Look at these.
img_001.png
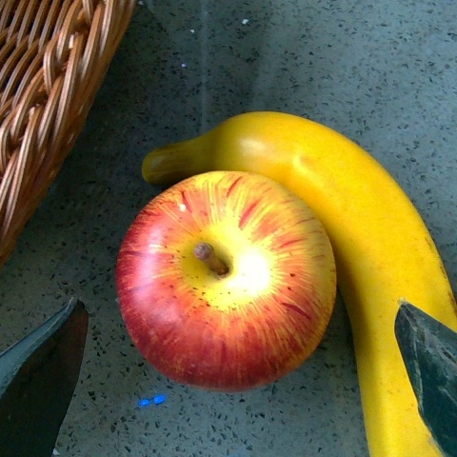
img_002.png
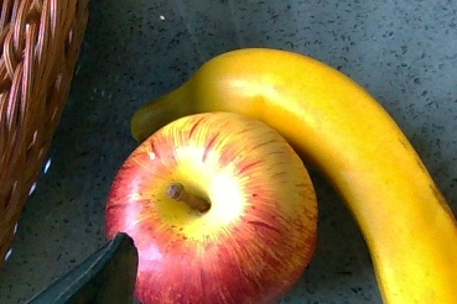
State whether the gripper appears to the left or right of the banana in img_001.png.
left
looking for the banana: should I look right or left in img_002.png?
right
